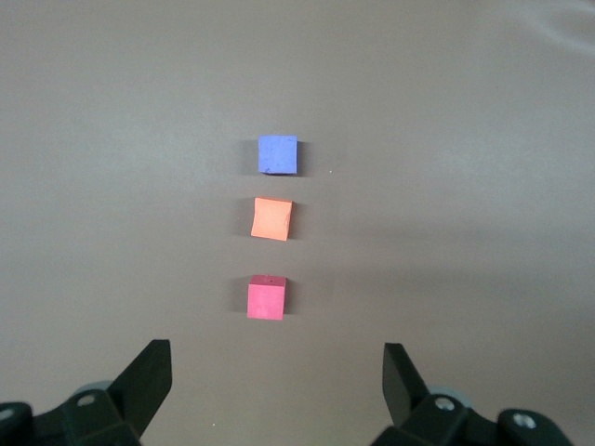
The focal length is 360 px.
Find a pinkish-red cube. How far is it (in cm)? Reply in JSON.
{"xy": [266, 299], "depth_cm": 60.5}
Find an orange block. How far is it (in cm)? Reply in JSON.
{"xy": [272, 219], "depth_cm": 59.7}
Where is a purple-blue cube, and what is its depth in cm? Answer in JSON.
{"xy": [278, 154], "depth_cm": 57.5}
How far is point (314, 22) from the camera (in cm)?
60.5
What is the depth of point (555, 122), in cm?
62.5
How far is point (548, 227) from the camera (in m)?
0.647
